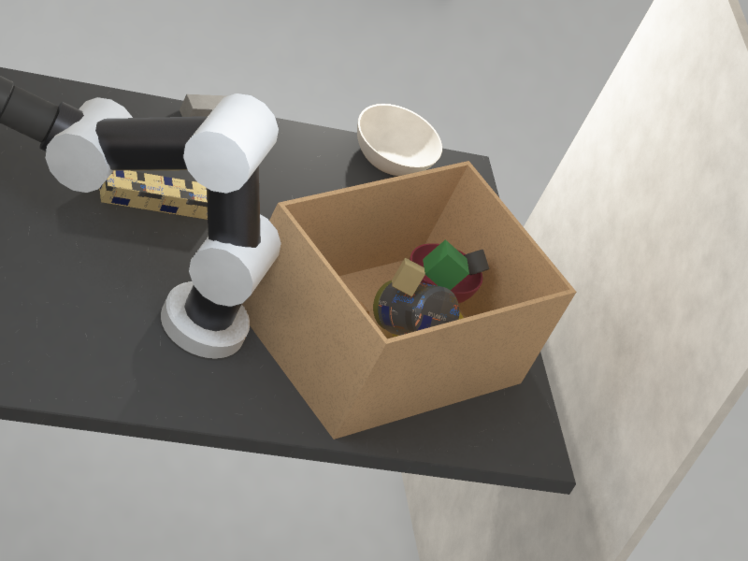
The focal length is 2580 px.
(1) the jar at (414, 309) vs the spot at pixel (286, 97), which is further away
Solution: spot at pixel (286, 97)
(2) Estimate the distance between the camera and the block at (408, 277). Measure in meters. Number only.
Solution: 3.98
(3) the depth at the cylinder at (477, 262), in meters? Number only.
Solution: 4.12
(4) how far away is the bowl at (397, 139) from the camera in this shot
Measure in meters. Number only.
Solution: 4.51
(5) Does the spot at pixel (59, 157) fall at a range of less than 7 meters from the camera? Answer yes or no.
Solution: Yes
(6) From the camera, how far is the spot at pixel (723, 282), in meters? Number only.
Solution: 4.04
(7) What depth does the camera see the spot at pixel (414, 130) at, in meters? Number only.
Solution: 4.51
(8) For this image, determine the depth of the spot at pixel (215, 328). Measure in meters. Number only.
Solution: 3.96
